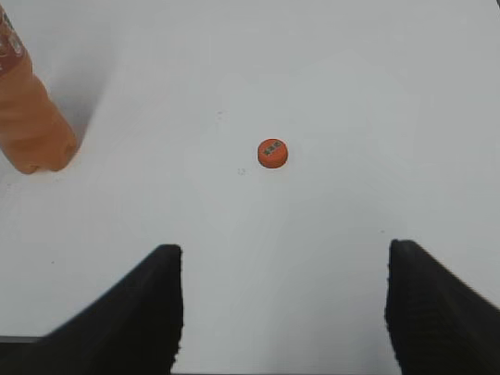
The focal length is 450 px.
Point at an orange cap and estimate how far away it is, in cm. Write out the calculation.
Position in the image: (273, 154)
Edges: (257, 153), (287, 153)
Apparent size = 287 - 257 = 30 px
True size ≈ 2.9 cm
Distance from the camera = focal length × true size / apparent size = 450 × 2.9 / 30 = 43.5 cm
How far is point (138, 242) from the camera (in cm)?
41.1
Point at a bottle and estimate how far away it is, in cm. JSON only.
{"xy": [36, 138], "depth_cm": 42.0}
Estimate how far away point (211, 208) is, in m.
0.43
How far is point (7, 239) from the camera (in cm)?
41.4
